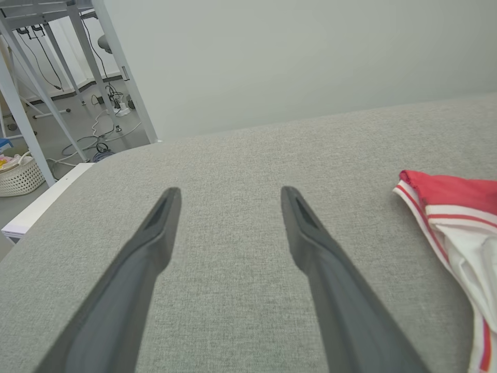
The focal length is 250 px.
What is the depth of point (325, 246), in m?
0.074
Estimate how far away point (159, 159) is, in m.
0.401
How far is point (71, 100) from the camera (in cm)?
261.1
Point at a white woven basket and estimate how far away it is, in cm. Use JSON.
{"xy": [16, 182], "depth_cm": 114.5}
